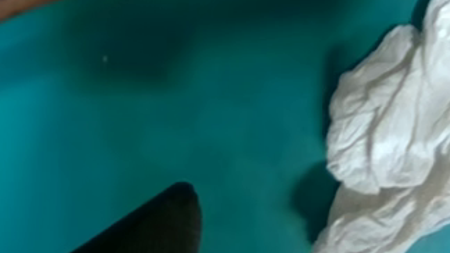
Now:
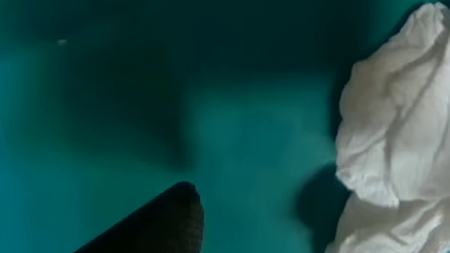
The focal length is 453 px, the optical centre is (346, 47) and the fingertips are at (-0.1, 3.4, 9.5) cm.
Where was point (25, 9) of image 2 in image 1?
[82, 32]
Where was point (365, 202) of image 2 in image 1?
[351, 190]
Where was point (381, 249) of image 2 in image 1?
[364, 230]
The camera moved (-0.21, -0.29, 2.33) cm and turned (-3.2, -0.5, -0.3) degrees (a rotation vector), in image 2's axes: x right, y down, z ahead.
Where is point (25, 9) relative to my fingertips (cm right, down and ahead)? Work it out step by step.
In image 1: (82, 32)
Lens distortion: small
With the camera's turn undone = (82, 32) rotated by (3.2, 0.5, 0.3) degrees = (87, 5)
Parallax in x = 87 − 25 = 62 px
Pixels from centre = 87 − 346 = -259 px
Depth = (focal length × move right − pixels from centre × move ahead) ÷ parallax = (453 × (-0.21) − (-259) × 2.33) ÷ 62 = (-95.13 − (-603.47)) ÷ 62 = 508.34 ÷ 62 = 8.2 cm
Right of the camera = (x − centre x) × depth ÷ focal length = (25 − 346) × 8.2 ÷ 453 = -5.8 cm
Down from the camera = (y − centre y) × depth ÷ focal length = (9 − 47) × 8.2 ÷ 453 = -0.7 cm
Offset = (right, down, depth) − fingertips = (-5.8, -0.7, 8.2) − (-0.1, 3.4, 9.5) = (-5.7, -4.1, -1.3) cm
Between the fingers? no
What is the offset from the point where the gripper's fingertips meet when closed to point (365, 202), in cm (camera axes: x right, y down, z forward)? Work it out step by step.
In image 1: (351, 190)
Lens distortion: small
With the camera's turn undone = (351, 190) rotated by (3.2, 0.5, 0.3) degrees = (354, 163)
Parallax in y = 163 − 202 = -39 px
Pixels from centre = 163 − 47 = 116 px
Depth = (focal length × move down − pixels from centre × move ahead) ÷ parallax = (453 × (-0.29) − 116 × 2.33) ÷ (-39) = (-131.37 − 270.28) ÷ (-39) = -401.65 ÷ (-39) = 10.3 cm
Right of the camera = (x − centre x) × depth ÷ focal length = (365 − 346) × 10.3 ÷ 453 = 0.4 cm
Down from the camera = (y − centre y) × depth ÷ focal length = (202 − 47) × 10.3 ÷ 453 = 3.5 cm
Offset = (right, down, depth) − fingertips = (0.4, 3.5, 10.3) − (-0.1, 3.4, 9.5) = (0.5, 0.1, 0.8) cm
Between the fingers? maybe
